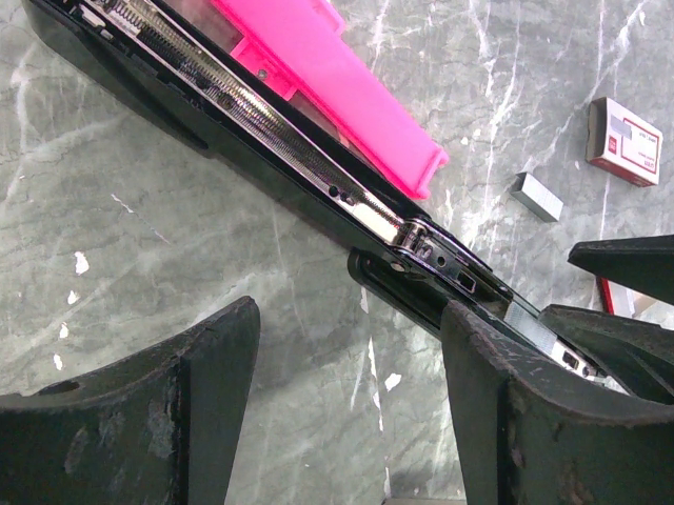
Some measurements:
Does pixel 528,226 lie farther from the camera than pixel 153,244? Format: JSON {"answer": true}
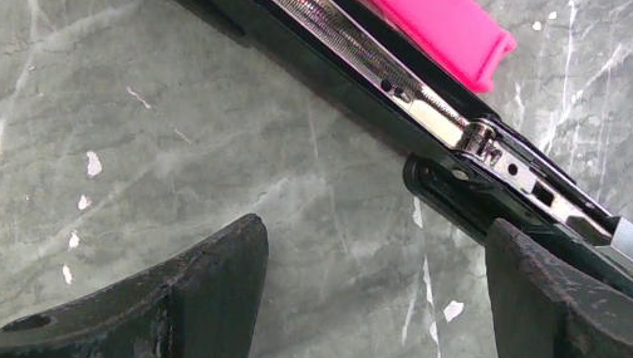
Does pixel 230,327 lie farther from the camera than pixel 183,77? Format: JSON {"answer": false}
